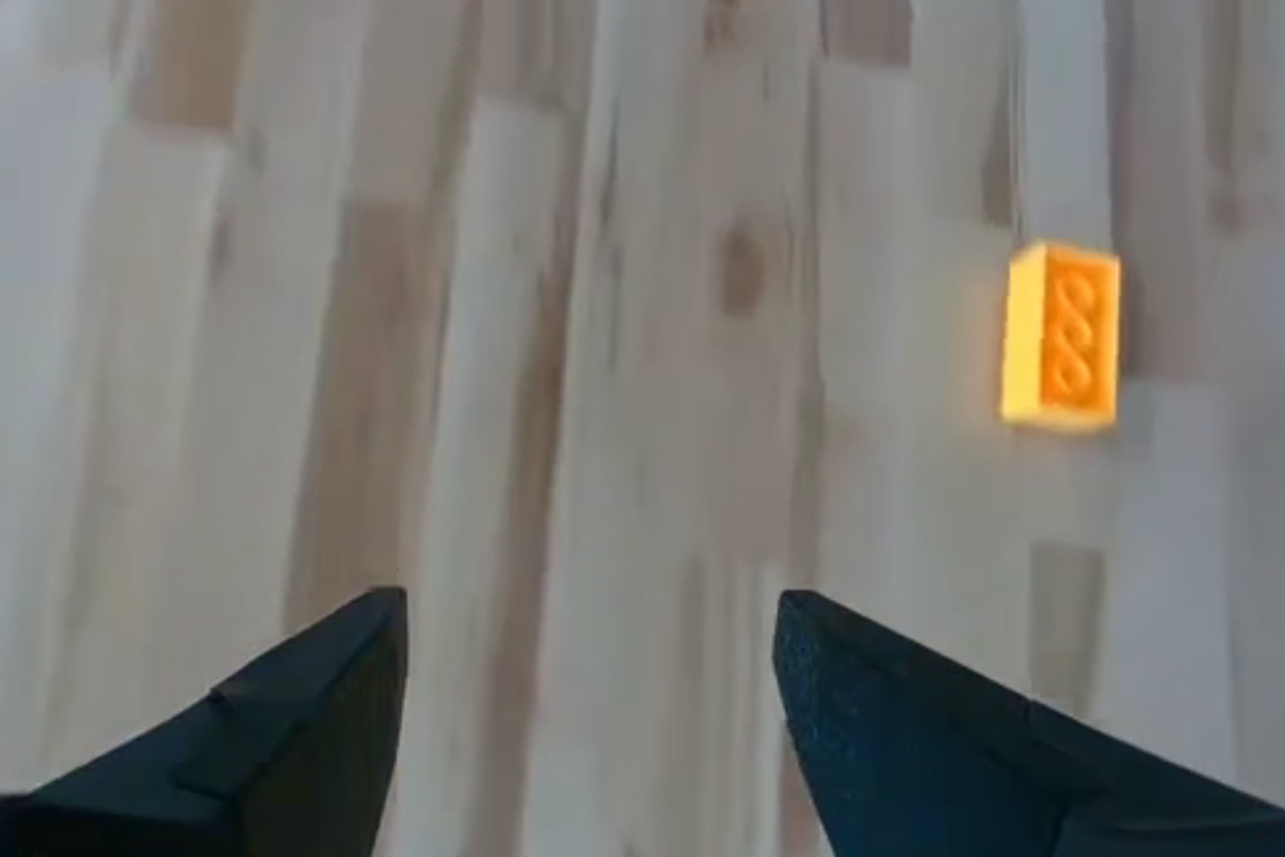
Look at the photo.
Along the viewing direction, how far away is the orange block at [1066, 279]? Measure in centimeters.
31.9cm
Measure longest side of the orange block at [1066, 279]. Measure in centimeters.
6.8cm
